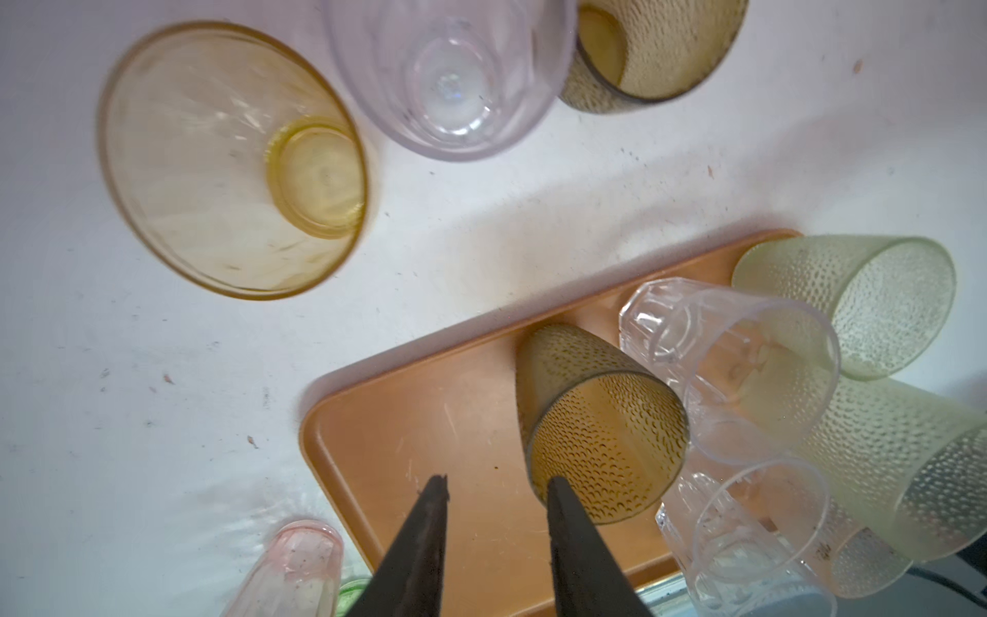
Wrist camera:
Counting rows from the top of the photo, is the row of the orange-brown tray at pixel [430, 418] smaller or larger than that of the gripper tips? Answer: The row number is smaller for the orange-brown tray at pixel [430, 418].
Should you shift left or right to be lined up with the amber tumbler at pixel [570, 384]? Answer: From what I can see, right.
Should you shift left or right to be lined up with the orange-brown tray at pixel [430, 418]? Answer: From what I can see, left.
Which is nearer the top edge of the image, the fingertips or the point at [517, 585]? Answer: The fingertips are nearer the top of the image than the point at [517, 585].
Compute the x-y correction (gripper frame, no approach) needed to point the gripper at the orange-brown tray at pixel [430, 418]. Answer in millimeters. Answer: It's 46 millimeters to the left and 95 millimeters down in the gripper's frame.
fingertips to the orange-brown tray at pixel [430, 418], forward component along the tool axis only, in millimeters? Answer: Approximately 128 millimeters.
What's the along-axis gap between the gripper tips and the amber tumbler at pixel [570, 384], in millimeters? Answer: About 56 millimeters along the axis.
